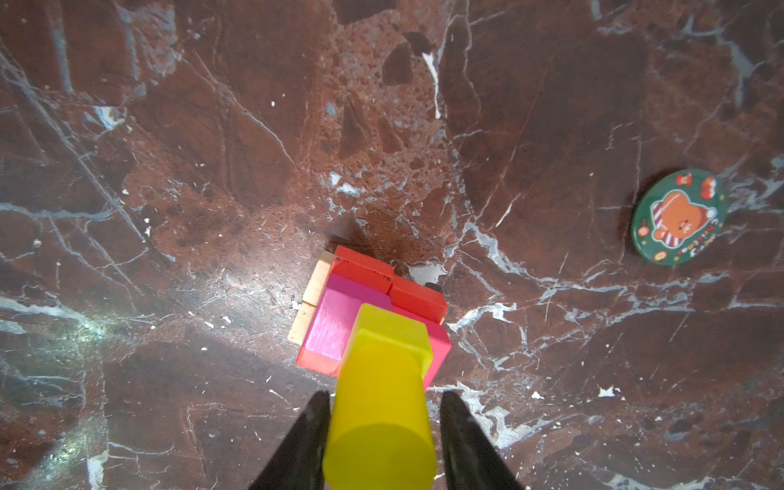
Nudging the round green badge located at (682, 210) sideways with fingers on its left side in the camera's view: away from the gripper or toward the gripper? away from the gripper
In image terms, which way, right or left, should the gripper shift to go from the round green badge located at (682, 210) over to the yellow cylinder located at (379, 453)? left
